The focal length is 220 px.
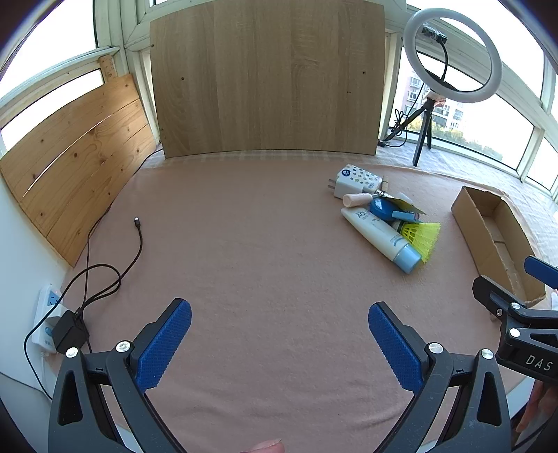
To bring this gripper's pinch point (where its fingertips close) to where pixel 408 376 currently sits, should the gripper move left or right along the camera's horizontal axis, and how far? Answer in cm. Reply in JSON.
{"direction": "right", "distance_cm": 4.9}

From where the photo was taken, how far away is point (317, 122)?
17.08 inches

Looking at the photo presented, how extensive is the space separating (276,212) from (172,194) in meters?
0.220

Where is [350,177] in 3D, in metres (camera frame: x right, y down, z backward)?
(0.126, -0.108, -0.363)

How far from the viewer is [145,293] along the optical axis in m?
0.257

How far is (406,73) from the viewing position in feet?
1.278

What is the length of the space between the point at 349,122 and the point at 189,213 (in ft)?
1.298

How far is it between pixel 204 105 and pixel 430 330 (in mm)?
605

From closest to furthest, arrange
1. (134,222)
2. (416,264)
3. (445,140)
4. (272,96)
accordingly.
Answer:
(416,264)
(134,222)
(272,96)
(445,140)

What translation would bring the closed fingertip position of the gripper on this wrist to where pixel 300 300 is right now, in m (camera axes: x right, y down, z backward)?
(0.025, 0.043, -0.122)

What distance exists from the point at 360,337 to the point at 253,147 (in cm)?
45.3

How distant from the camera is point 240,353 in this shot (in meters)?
0.212

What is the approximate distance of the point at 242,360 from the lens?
208 millimetres

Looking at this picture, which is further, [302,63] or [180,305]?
[302,63]

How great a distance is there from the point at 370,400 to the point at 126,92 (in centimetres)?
79.0

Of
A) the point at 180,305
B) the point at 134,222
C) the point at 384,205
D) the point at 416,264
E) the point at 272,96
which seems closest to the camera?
the point at 180,305

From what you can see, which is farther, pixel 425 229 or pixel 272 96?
pixel 272 96

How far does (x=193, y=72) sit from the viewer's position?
0.355 m

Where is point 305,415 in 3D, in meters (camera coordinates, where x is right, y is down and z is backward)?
(0.026, 0.186, -0.166)

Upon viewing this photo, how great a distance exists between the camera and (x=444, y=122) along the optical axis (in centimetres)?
49.8

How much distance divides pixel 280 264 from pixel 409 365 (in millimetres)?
232

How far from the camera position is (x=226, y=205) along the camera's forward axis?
364mm

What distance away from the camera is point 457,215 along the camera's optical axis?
0.320m

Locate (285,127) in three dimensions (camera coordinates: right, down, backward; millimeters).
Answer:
(12, -252, -447)

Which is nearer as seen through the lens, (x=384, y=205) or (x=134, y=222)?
(x=384, y=205)

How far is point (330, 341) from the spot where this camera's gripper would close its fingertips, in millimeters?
134

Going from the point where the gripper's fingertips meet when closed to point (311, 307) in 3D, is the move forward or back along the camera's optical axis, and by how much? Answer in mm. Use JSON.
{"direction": "forward", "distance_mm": 116}
